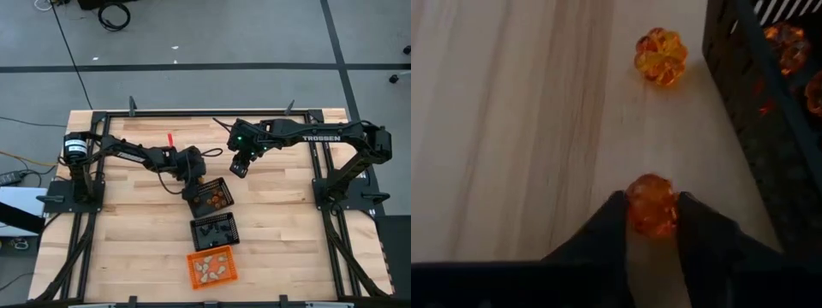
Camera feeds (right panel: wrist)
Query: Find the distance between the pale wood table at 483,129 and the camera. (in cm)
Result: 12.1 cm
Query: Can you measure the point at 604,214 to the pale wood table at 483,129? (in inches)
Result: 2.8 in
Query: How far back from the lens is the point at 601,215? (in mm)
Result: 82 mm
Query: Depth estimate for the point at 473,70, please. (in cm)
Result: 12.8 cm
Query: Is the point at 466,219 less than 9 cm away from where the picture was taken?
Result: no
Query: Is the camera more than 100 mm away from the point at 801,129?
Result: no
